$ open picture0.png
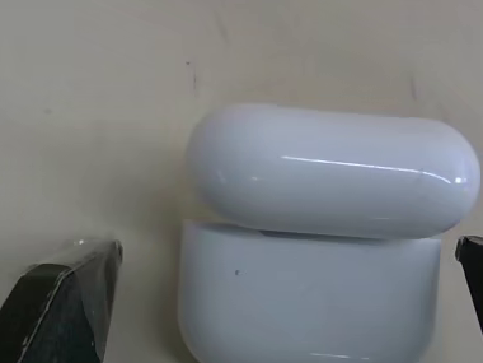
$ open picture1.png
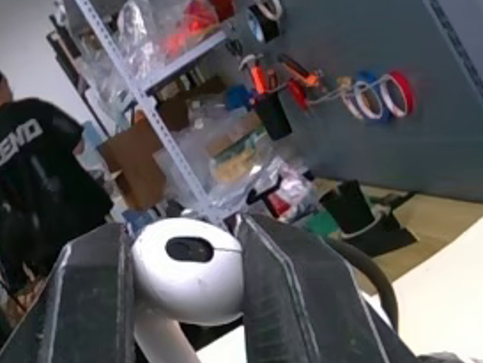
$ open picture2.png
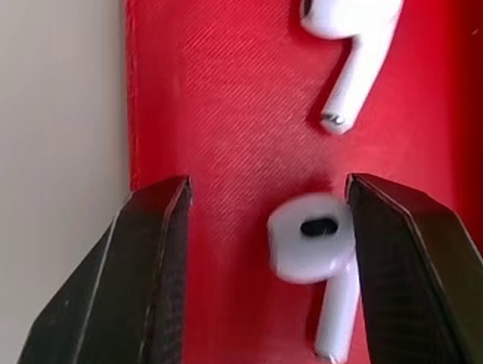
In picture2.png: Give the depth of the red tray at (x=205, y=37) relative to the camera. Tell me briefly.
Roughly 118 mm.
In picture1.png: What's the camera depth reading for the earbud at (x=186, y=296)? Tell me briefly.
About 95 mm from the camera.
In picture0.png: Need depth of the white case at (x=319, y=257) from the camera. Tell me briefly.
I'd estimate 89 mm.
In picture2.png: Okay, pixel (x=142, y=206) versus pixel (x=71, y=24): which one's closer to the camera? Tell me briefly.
Pixel (x=142, y=206), it seems.
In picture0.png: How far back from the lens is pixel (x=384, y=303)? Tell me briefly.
Roughly 89 mm.
